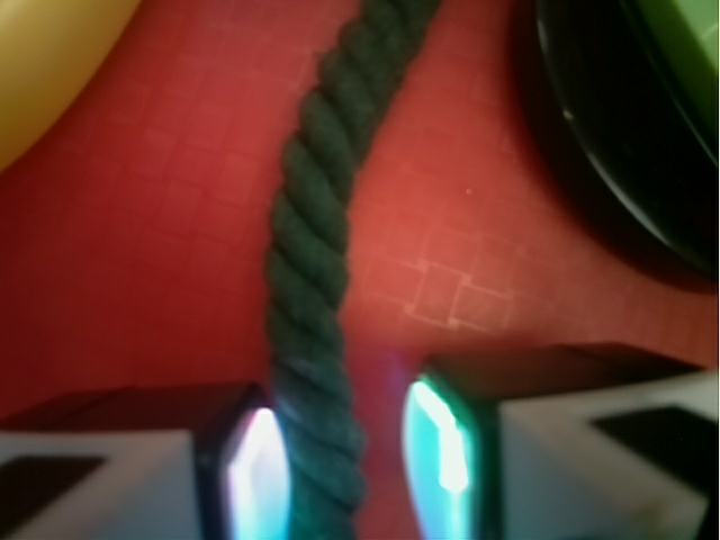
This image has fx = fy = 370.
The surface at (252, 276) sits 78 millimetres from the camera.
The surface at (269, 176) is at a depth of 80 millimetres.
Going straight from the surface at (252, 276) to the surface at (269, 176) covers 22 millimetres.
